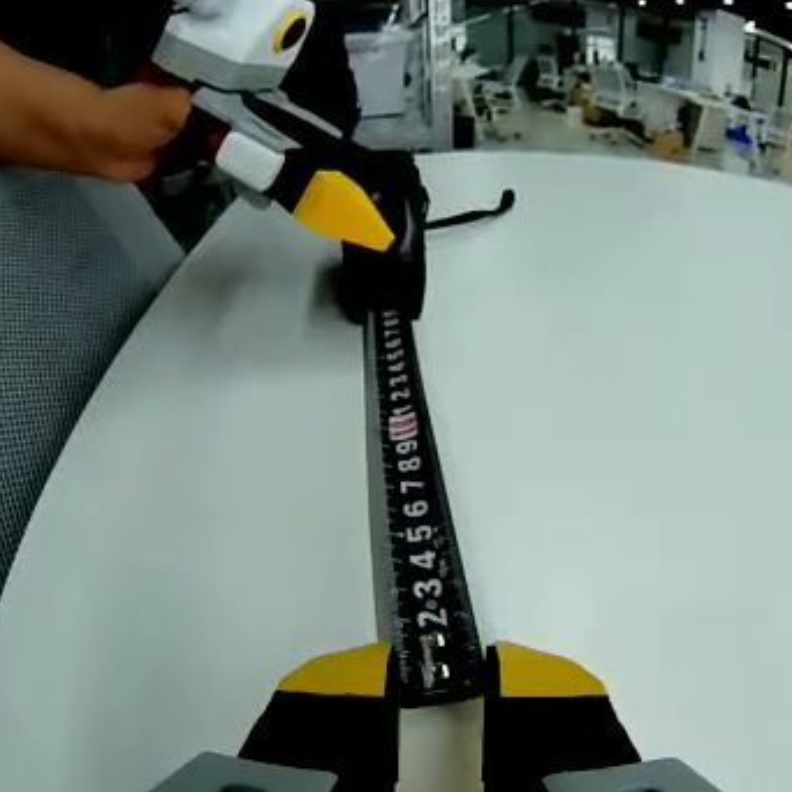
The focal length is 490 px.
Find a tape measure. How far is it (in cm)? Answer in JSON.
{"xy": [429, 612], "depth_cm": 12.6}
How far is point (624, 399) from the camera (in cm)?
21.4
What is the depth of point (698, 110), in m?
3.269
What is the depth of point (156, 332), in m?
0.267
